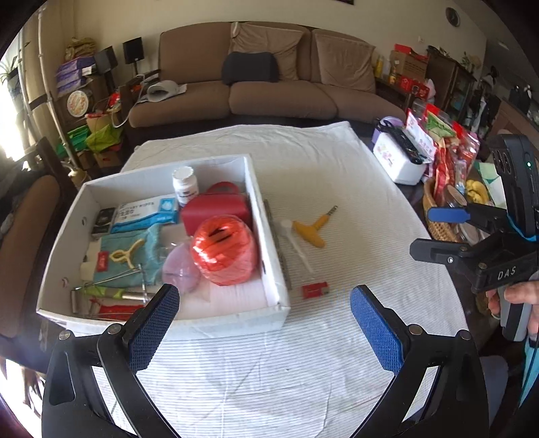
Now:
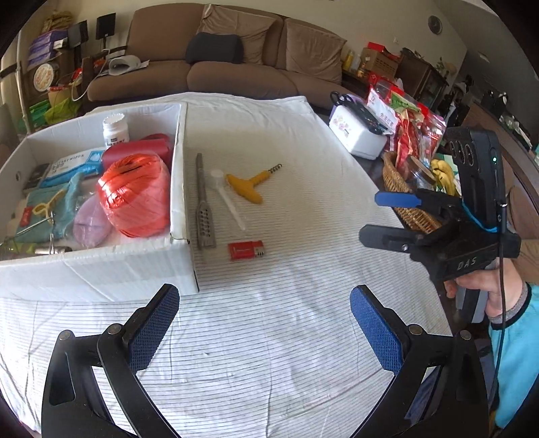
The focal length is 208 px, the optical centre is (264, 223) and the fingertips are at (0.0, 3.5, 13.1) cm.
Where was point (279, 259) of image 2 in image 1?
[339, 295]
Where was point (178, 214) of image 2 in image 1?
[280, 287]
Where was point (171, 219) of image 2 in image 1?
[276, 290]
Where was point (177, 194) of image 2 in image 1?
[275, 268]
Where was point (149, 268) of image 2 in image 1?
[258, 322]
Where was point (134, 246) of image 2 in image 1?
[254, 313]
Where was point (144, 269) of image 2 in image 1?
[255, 323]
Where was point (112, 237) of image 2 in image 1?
[202, 285]
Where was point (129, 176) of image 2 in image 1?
[224, 244]
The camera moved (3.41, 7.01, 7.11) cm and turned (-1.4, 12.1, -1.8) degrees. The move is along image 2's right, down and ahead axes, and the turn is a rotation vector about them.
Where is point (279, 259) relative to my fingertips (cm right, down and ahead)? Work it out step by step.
Same point in image 1: (339, 295)
Lens distortion: too large to triangulate
Estimated depth: about 27.7 cm
Right of the camera = (x - centre x) * depth / focal length = (279 - 264) * 27.7 / 208 = 2.0 cm
Down from the camera = (y - centre y) * depth / focal length = (259 - 223) * 27.7 / 208 = 4.8 cm
From the fingertips = (right, down, depth) - fingertips = (2.0, 4.8, 27.7) - (0.0, 3.5, 13.1) = (2.0, 1.3, 14.6) cm
Would closing now pinch that exact spot? no
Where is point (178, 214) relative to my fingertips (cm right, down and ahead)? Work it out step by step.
Same point in image 1: (280, 287)
Lens distortion: small
Corrected for the turn = (280, 287) rotated by (1.4, -12.1, 1.8) degrees = (234, 282)
Shift in y = 282 - 214 = 68 px
Pixels from centre = 282 - 223 = 59 px
Depth = (focal length * move down - pixels from centre * move ahead) / shift = (208 * 7.01 - 59 * 7.11) / 68 = (1458.08 - 419.49) / 68 = 1038.59 / 68 = 15.3 cm
Right of the camera: about -6.8 cm
Down from the camera: about -0.7 cm
From the fingertips = (right, down, depth) - fingertips = (-6.8, -0.7, 15.3) - (0.0, 3.5, 13.1) = (-6.8, -4.2, 2.2) cm
Would closing now pinch that exact spot? no
